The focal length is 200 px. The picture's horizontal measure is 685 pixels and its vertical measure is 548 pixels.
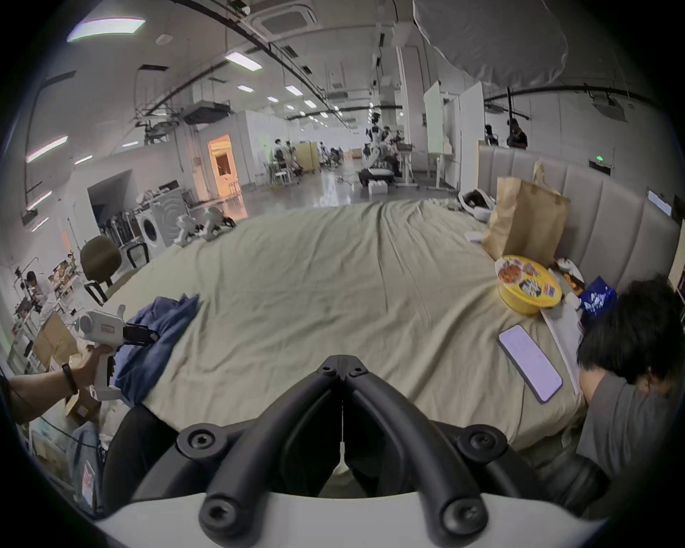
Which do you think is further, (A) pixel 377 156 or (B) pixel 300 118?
(B) pixel 300 118

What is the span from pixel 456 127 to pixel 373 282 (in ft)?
12.332

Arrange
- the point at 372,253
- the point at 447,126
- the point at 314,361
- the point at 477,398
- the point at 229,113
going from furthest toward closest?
the point at 229,113
the point at 447,126
the point at 372,253
the point at 314,361
the point at 477,398

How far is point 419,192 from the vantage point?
10.609 ft

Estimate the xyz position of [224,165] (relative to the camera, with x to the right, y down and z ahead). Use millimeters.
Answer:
(-4212, -3905, 5809)

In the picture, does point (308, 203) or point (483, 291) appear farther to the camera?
point (308, 203)

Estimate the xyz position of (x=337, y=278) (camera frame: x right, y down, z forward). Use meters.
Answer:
(-0.013, 0.010, 0.512)

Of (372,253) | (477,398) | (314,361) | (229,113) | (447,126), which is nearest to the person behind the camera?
(477,398)

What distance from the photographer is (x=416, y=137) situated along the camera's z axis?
14.663ft

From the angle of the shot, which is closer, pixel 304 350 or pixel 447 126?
pixel 304 350

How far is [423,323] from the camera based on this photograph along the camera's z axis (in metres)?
0.361

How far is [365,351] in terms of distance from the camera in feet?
1.075

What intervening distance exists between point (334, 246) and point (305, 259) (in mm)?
111

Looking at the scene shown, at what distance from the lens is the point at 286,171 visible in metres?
5.264

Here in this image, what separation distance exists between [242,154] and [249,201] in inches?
108.11

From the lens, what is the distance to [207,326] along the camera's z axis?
0.402 metres

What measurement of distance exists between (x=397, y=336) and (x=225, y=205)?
5.864m

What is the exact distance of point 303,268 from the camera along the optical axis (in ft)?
1.873

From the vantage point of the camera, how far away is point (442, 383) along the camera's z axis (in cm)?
25.5

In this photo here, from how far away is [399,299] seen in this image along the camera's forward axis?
16.70 inches

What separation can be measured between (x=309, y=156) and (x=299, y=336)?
23.021 ft

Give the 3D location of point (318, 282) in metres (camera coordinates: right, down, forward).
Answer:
(-0.061, 0.020, 0.505)

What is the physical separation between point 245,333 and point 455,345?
0.407 metres
